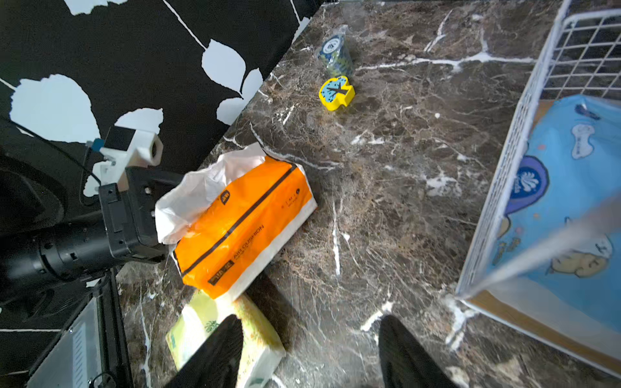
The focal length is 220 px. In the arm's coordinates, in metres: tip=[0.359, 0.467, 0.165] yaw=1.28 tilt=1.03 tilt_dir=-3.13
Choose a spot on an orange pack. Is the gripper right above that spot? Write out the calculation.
Orange pack: at (229, 244)
Going straight down, the gripper lands at: (375, 325)
Offset right in the picture ≈ -0.108 m
Offset up in the picture ≈ 0.062 m
Picture right, in the arm's axes = (cos(yaw), sin(yaw)) = (cos(1.28), sin(1.28)) = (0.287, 0.958)
Picture up, in the arm's axes = (-sin(yaw), cos(yaw)) = (-0.958, 0.287)
Move = offset right × picture right + offset up × picture up = -0.108 × (0.287, 0.958) + 0.062 × (-0.958, 0.287) = (-0.090, -0.086) m
Target = tip + move = (0.359, 0.467) + (-0.090, -0.086) = (0.269, 0.381) m
Distance to move = √((-0.090)² + (-0.086)²) = 0.124 m
Lined up (within 0.02 m)? 0.124 ≥ 0.02, so no
